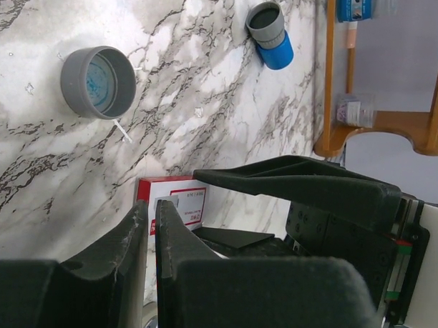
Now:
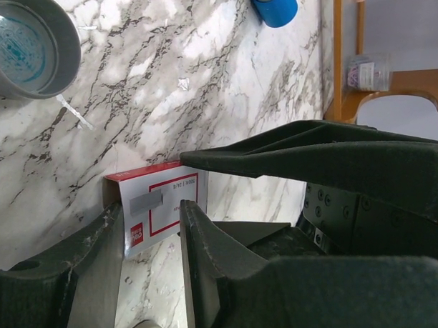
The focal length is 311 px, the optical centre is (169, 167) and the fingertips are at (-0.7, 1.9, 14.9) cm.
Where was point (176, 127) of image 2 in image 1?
[190, 146]
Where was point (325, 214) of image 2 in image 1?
[303, 229]
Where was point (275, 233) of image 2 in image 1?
[261, 240]
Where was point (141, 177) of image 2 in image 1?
[163, 182]
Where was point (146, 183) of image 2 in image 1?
[168, 188]
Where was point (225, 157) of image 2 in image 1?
[232, 177]
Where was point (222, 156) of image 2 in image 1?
[229, 176]
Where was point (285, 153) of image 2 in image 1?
[278, 179]
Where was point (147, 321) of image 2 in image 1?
[154, 303]
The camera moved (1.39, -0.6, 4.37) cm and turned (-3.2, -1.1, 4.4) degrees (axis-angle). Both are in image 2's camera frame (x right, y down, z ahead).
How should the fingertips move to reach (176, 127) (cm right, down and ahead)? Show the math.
In image 1: (190, 146)
Lens distortion: small
With the camera's turn undone = (190, 146) rotated by (3.2, 1.1, -4.4) degrees = (194, 127)
Disparity in x = 194 - 176 = 18 px
Pixels from centre = 194 - 169 = 25 px
Depth = (focal length * move right - pixels from centre * move ahead) / disparity = (311 * 1.39 - 25 * 4.37) / 18 = (432.29 - 109.25) / 18 = 323.04 / 18 = 17.9 cm
Right of the camera = (x - centre x) * depth / focal length = (176 - 169) * 17.9 / 311 = 0.4 cm
Down from the camera = (y - centre y) * depth / focal length = (127 - 167) * 17.9 / 311 = -2.3 cm
From the fingertips = (right, down, depth) - fingertips = (0.4, -2.3, 17.9) - (-0.7, 1.9, 14.9) = (1.1, -4.2, 3.0) cm
Would the fingertips close on that exact spot? no
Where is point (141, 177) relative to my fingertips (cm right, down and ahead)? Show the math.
In image 1: (163, 182)
Lens distortion: small
With the camera's turn undone = (163, 182) rotated by (3.2, 1.1, -4.4) degrees = (169, 165)
Disparity in x = 169 - 141 = 28 px
Pixels from centre = 169 - 169 = 0 px
Depth = (focal length * move right - pixels from centre * move ahead) / disparity = (311 * 1.39 - 0 * 4.37) / 28 = (432.29 - 0) / 28 = 432.29 / 28 = 15.4 cm
Right of the camera = (x - centre x) * depth / focal length = (141 - 169) * 15.4 / 311 = -1.4 cm
Down from the camera = (y - centre y) * depth / focal length = (177 - 167) * 15.4 / 311 = 0.5 cm
From the fingertips = (right, down, depth) - fingertips = (-1.4, 0.5, 15.4) - (-0.7, 1.9, 14.9) = (-0.7, -1.4, 0.5) cm
Would the fingertips close on that exact spot? maybe
